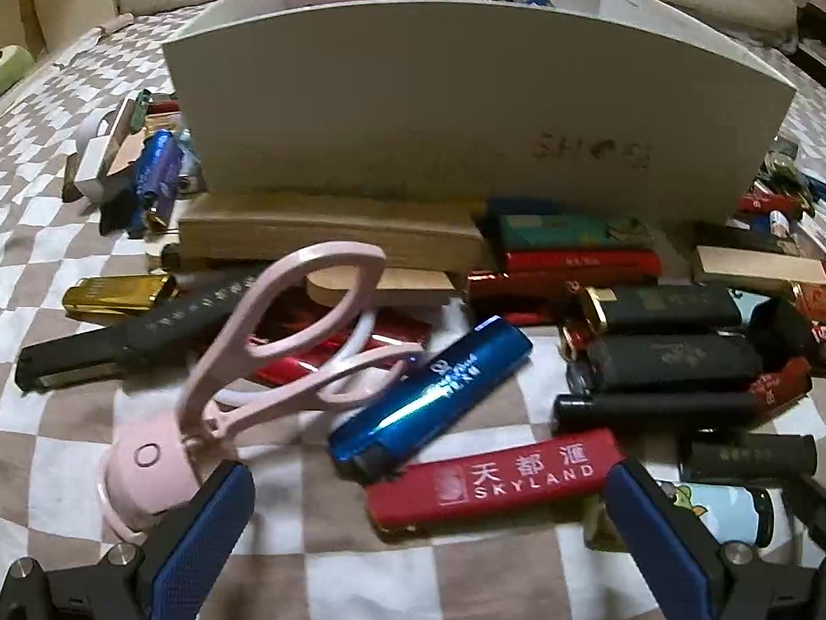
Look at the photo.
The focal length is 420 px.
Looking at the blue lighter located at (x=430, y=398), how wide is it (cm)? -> 2
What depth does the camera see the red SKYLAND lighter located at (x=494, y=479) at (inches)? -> 5
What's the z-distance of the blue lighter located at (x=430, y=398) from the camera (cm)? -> 14
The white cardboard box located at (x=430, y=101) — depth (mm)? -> 144
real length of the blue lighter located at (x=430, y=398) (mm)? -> 82
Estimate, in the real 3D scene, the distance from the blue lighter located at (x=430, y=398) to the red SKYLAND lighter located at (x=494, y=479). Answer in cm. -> 3
